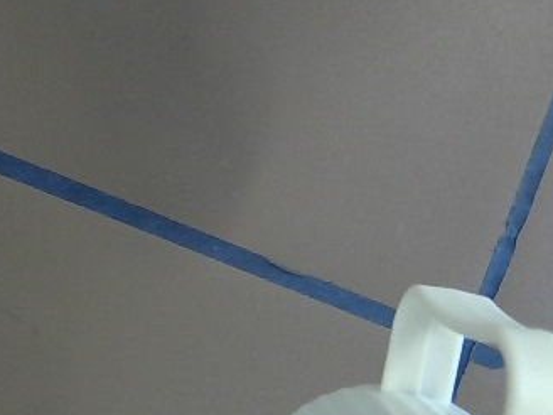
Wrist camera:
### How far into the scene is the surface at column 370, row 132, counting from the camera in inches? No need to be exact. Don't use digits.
Fifteen inches.

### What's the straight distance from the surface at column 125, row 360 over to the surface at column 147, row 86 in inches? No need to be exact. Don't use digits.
Five inches.

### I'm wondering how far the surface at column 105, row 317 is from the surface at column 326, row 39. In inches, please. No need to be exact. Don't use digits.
Seven inches.

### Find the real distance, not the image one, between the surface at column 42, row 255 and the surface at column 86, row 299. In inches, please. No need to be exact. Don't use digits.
One inch.

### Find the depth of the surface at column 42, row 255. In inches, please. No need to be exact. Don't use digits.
Fourteen inches.

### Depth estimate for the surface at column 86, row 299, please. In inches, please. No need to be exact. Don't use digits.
Fourteen inches.

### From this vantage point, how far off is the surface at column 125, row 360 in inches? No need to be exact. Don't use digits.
Fourteen inches.

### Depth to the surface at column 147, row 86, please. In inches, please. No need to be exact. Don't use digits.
Fourteen inches.

